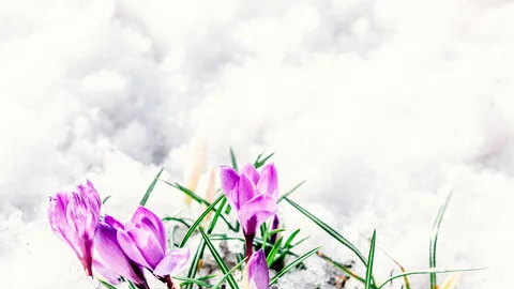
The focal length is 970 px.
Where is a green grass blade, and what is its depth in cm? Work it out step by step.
Position in the image: (429, 272)
Edges: (378, 287), (486, 268)
Apparent size = sqrt((486 - 378)^2 + (287 - 268)^2) = 110 px
Actual size ≈ 6.2 cm
Distance = focal length * actual size / apparent size = 970 * 6.2 / 110 = 54.7 cm
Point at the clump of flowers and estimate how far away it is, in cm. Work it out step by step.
Position in the image: (167, 260)
Edges: (51, 228), (466, 270)
Apparent size = sqrt((466 - 51)^2 + (270 - 228)^2) = 417 px
Actual size ≈ 21.6 cm
Distance = focal length * actual size / apparent size = 970 * 21.6 / 417 = 50.2 cm
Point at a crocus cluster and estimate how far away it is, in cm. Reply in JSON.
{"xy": [117, 242], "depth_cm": 48.9}
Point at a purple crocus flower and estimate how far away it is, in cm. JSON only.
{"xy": [152, 248], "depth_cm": 48.3}
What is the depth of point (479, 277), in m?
0.582
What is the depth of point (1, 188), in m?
0.640
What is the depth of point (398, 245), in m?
0.605
